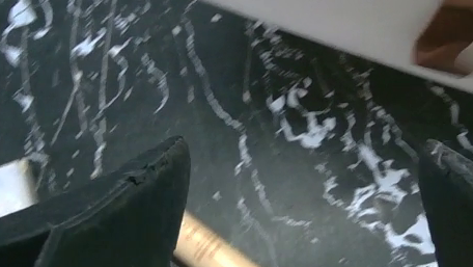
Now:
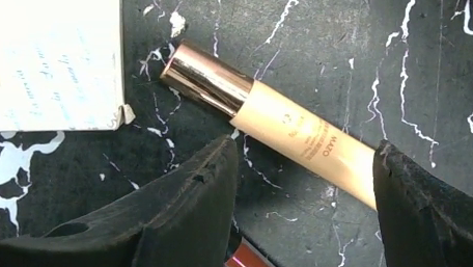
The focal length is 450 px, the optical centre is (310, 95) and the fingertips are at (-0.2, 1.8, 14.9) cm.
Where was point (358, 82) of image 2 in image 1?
[227, 206]
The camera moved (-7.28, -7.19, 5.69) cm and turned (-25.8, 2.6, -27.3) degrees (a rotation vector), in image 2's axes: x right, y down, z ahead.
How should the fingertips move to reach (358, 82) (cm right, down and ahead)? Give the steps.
Match in image 1: (227, 206)
Lens distortion: small
With the camera's turn undone = (227, 206) rotated by (25.8, -2.6, 27.3) degrees = (211, -50)
Parallax in x = 211 - 358 = -147 px
Pixels from centre = 211 - 310 = -99 px
Depth = (focal length * move right - pixels from centre * move ahead) / parallax = (450 * (-7.28) - (-99) * 5.69) / (-147) = (-3276 - (-563.31)) / (-147) = -2712.69 / (-147) = 18.5 cm
Right of the camera = (x - centre x) * depth / focal length = (358 - 310) * 18.5 / 450 = 2.0 cm
Down from the camera = (y - centre y) * depth / focal length = (82 - 95) * 18.5 / 450 = -0.5 cm
Offset = (right, down, depth) - fingertips = (2.0, -0.5, 18.5) - (-0.2, 1.8, 14.9) = (2.2, -2.3, 3.6) cm
Is that point where the fingertips would close? no
